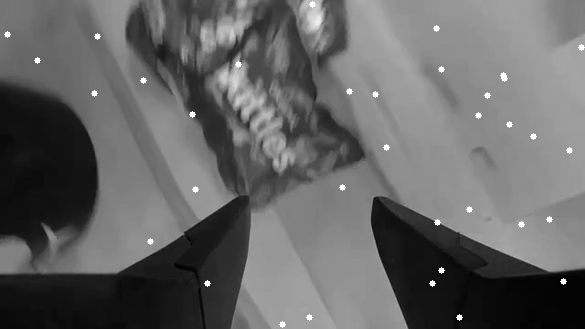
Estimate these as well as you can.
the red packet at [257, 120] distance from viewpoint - 0.126m
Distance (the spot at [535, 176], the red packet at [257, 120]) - 0.116m
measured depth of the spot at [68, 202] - 0.162m
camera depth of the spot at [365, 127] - 0.135m
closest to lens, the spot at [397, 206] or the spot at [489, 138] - the spot at [397, 206]
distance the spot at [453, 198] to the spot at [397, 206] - 0.049m
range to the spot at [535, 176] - 0.119m
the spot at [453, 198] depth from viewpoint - 0.128m
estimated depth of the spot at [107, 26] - 0.170m
